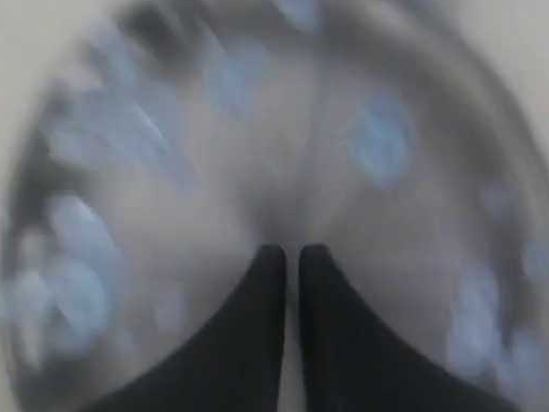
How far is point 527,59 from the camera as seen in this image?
0.18 meters

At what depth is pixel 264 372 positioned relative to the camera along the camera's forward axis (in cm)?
8.9

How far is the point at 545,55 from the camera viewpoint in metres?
0.18

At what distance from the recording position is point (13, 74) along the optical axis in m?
0.19

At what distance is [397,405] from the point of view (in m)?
0.06

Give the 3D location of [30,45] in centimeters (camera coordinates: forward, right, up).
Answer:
(18.6, -8.4, 5.6)

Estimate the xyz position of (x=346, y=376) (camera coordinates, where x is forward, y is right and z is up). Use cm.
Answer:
(7.0, 0.9, -2.2)

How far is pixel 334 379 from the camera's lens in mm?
70

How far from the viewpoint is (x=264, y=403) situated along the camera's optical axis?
89 mm

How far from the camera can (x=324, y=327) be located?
8.6 centimetres

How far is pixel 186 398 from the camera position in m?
0.07
